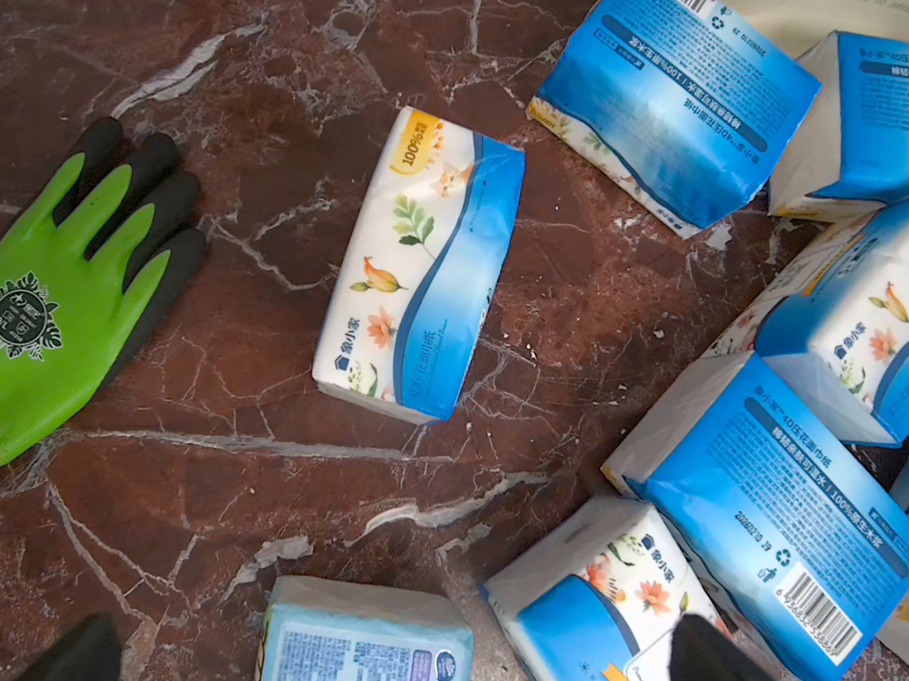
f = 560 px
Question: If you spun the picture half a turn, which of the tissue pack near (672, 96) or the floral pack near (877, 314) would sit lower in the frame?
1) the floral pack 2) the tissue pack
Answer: 2

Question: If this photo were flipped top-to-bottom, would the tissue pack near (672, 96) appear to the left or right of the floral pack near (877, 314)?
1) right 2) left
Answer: 2

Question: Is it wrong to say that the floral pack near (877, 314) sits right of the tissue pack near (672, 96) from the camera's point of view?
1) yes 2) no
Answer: 2

